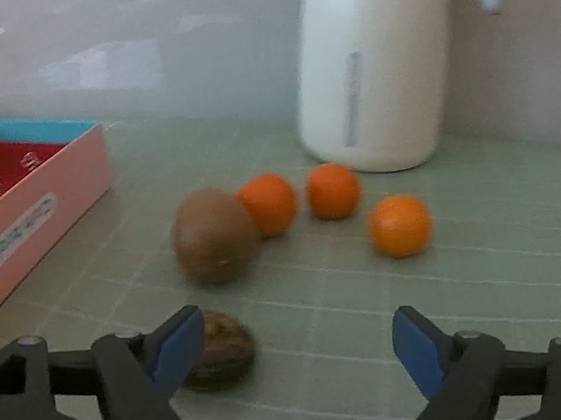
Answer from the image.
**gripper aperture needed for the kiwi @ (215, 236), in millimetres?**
47 mm

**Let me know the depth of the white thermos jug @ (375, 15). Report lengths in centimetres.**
31.7 cm

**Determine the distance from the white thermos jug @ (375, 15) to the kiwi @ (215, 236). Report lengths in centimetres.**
21.0 cm

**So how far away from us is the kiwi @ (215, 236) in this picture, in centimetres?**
23.5 cm

